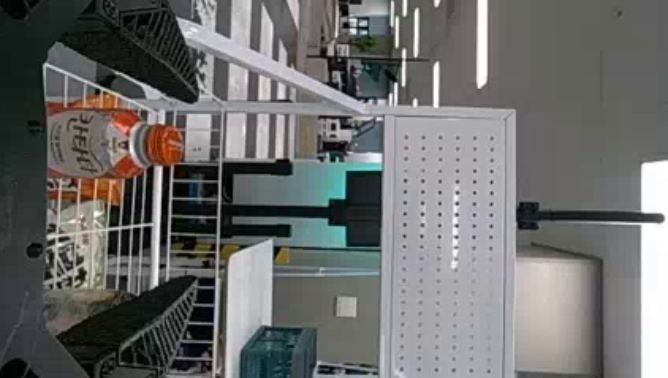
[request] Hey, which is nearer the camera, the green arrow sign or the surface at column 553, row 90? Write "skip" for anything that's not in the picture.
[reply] skip
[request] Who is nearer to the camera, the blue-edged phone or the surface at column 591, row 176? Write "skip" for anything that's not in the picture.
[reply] skip
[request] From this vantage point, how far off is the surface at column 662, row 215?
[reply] 1.32 m
